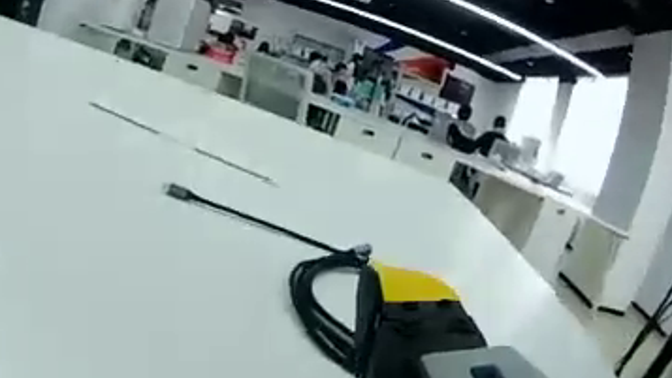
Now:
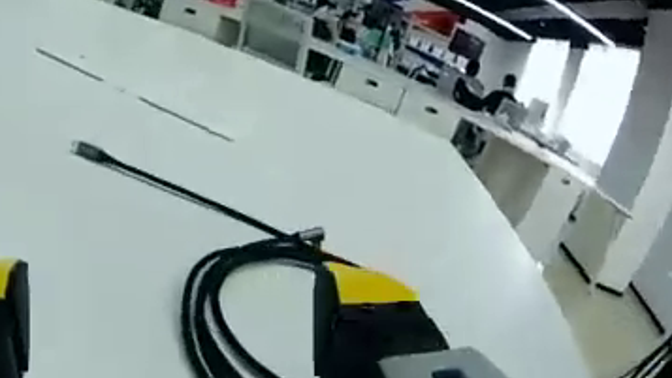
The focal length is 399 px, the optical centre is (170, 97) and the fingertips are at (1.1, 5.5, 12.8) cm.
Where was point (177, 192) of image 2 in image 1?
[254, 222]
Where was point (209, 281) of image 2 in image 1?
[302, 287]
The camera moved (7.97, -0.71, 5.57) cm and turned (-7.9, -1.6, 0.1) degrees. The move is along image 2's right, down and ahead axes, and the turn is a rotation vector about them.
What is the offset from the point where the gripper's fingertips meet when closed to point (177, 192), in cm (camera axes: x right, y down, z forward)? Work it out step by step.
Same point in image 1: (254, 222)
Lens distortion: small
Without the rotation = (254, 222) rotated by (7.9, 1.6, -0.1) degrees = (263, 164)
Shift in x = 263 − 177 = 86 px
Pixels from centre = 263 − 170 = 93 px
Depth = (focal length × move right − pixels from centre × move ahead) ÷ shift = (399 × 7.97 − 93 × 5.57) ÷ 86 = (3180.03 − 518.01) ÷ 86 = 2662.02 ÷ 86 = 31.0 cm
Right of the camera ≈ 0.6 cm
Down from the camera ≈ 7.6 cm
From the fingertips = (right, down, depth) − fingertips = (0.6, 7.6, 31.0) − (1.1, 5.5, 12.8) = (-0.5, 2.1, 18.2) cm
Would the fingertips close on that exact spot? no
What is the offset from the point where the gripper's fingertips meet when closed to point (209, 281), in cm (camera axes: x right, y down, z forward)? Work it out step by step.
Same point in image 1: (302, 287)
Lens distortion: too large to triangulate
Depth by eye ≈ 20.6 cm
Right of the camera ≈ 2.2 cm
Down from the camera ≈ 10.3 cm
From the fingertips = (right, down, depth) − fingertips = (2.2, 10.3, 20.6) − (1.1, 5.5, 12.8) = (1.1, 4.8, 7.8) cm
Would the fingertips close on that exact spot? no
